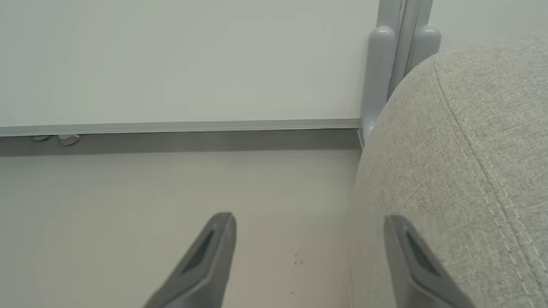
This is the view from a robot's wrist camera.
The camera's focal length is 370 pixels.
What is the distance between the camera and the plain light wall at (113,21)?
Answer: 56.8 centimeters, roughly.
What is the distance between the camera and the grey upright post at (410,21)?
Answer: 55.5 centimeters, roughly.
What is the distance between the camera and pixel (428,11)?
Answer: 54.5 centimeters, roughly.
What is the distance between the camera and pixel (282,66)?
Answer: 60.3 centimeters, roughly.
